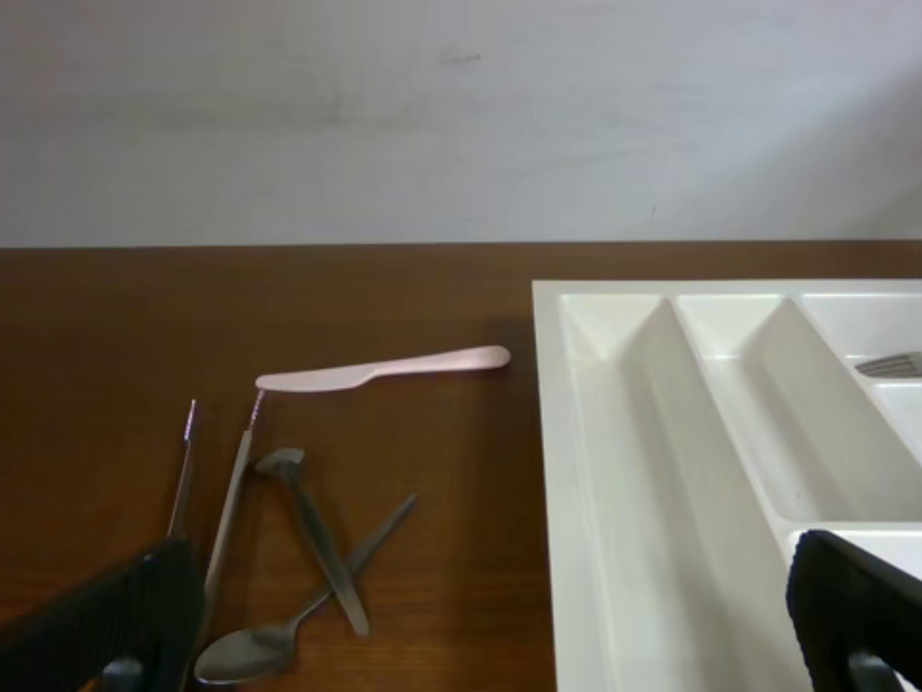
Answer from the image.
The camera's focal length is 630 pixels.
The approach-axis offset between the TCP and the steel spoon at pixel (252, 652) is 0.106 m.
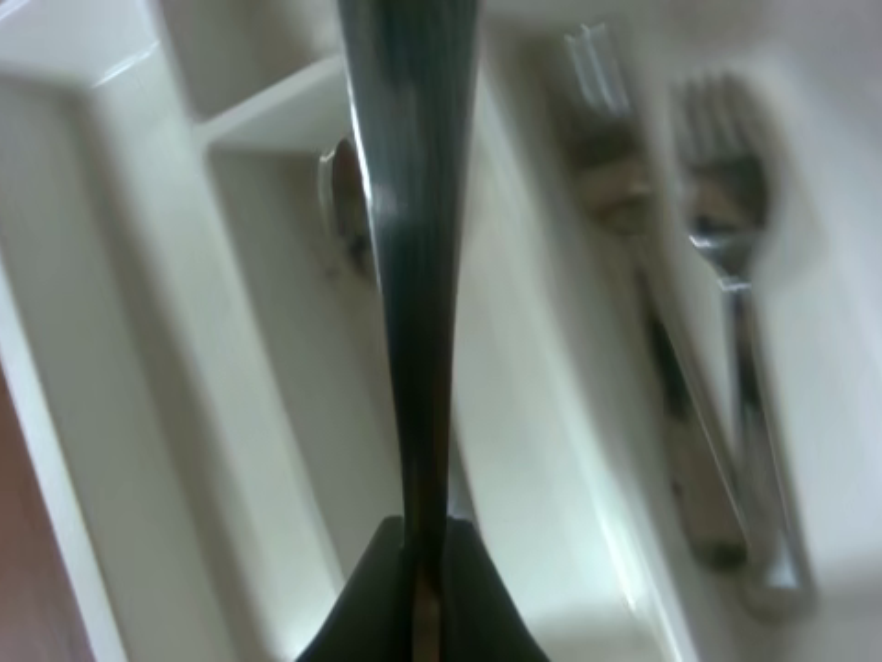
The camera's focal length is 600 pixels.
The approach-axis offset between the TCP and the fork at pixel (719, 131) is 0.147 m.
